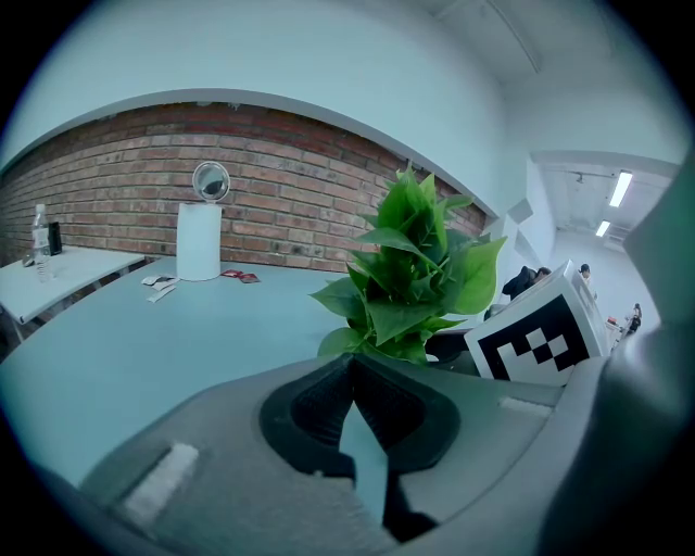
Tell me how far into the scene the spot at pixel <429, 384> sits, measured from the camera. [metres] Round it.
about 0.06 metres

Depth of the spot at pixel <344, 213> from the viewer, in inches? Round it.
about 29 inches

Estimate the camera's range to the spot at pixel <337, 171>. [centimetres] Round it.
about 65 centimetres

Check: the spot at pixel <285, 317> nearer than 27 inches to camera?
yes

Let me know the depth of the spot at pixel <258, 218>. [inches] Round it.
about 23 inches

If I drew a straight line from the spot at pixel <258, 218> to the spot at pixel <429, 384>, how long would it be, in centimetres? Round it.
about 72 centimetres

